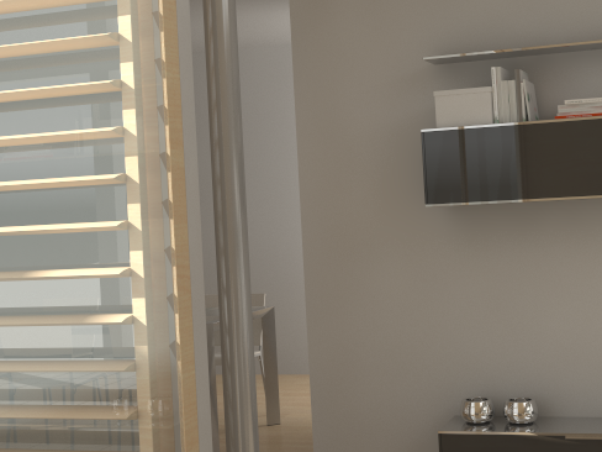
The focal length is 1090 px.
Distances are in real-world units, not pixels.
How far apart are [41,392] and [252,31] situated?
18.4ft

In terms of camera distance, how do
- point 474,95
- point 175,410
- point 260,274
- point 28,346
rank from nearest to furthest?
1. point 28,346
2. point 175,410
3. point 474,95
4. point 260,274

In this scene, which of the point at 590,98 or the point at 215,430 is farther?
the point at 215,430

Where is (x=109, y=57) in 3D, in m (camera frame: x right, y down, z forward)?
(-0.58, -0.51, 3.29)

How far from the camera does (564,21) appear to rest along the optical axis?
174 inches

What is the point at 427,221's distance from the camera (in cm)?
466

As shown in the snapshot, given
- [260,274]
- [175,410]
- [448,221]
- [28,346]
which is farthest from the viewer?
[260,274]

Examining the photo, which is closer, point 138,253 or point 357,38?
point 138,253

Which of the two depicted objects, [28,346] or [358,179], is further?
[358,179]

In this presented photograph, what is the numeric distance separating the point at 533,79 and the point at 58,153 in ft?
7.26

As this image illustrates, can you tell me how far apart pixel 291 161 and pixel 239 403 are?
16.7 ft

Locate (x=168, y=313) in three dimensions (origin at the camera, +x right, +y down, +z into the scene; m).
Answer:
(-0.43, 0.28, 3.58)

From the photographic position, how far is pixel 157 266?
3523mm

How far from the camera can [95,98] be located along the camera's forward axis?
321 cm

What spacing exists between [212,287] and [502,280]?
496 centimetres

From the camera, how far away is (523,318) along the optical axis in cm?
453

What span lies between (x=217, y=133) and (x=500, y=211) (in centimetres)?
129

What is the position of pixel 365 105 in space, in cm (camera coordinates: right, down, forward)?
(28, -52, 474)

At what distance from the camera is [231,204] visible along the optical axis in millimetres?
3991

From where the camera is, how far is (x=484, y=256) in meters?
4.58

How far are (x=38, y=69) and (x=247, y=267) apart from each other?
1.32m

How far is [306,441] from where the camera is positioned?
6473 millimetres

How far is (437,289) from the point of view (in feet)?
15.3
